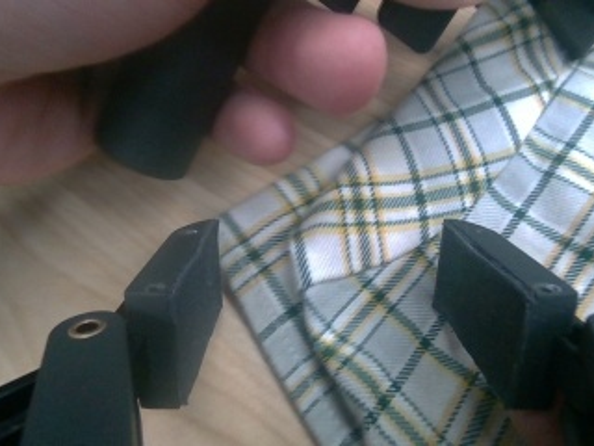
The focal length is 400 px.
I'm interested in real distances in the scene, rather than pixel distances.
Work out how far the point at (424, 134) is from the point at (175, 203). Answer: around 3.1 inches
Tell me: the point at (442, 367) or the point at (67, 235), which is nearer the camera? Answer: the point at (442, 367)
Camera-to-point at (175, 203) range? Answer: around 4.8 inches
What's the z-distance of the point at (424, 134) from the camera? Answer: around 4.8 inches
